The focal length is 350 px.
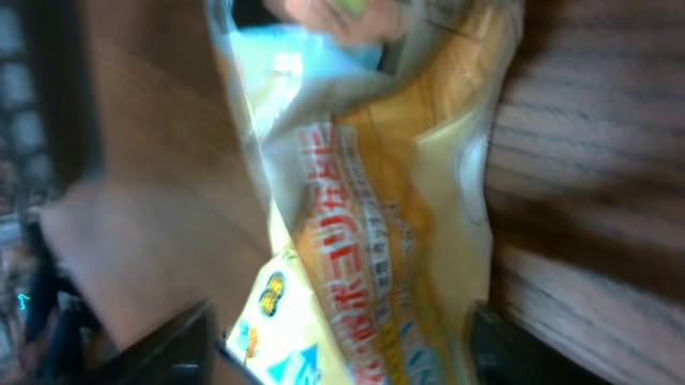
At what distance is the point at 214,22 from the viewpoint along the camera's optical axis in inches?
7.10

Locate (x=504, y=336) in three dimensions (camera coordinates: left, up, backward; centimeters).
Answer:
(-3.4, -3.0, -7.2)

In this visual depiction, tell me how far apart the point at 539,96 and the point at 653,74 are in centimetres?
2.4

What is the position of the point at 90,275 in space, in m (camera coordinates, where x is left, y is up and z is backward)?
(0.358, -0.122, -0.495)

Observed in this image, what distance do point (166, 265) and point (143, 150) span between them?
3.99 inches

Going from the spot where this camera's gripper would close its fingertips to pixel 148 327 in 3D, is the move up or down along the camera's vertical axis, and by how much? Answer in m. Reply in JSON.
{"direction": "down", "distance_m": 0.117}

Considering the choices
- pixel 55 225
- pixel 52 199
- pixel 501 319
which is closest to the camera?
pixel 501 319

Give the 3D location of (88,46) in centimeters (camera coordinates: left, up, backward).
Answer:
(21.3, 12.3, -29.2)

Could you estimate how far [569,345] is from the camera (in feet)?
0.352

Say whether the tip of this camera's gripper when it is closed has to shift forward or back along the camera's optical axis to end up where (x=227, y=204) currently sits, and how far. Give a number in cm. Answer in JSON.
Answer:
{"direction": "forward", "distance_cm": 12.0}

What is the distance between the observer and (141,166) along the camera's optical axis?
11.14 inches

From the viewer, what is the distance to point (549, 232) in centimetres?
10.3

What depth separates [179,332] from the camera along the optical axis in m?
0.073

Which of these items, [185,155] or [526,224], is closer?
[526,224]

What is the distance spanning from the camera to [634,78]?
0.273 ft

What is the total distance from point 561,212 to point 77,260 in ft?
2.079

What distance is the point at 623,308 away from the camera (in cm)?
9.6

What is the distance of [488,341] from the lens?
0.079 metres

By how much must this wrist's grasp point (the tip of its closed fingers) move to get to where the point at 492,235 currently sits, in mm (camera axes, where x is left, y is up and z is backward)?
(-51, 20, -19)

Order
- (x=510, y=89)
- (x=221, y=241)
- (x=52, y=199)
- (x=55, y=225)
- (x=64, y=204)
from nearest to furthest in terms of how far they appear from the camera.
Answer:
(x=510, y=89) → (x=221, y=241) → (x=52, y=199) → (x=64, y=204) → (x=55, y=225)

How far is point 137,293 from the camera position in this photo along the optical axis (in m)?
0.374

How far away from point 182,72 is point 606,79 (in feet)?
0.690

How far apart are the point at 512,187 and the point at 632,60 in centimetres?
4.2

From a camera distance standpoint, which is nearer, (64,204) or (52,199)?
(52,199)

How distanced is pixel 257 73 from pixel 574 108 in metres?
0.083

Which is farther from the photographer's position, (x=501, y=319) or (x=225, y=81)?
(x=225, y=81)

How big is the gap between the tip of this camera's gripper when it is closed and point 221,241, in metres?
0.157
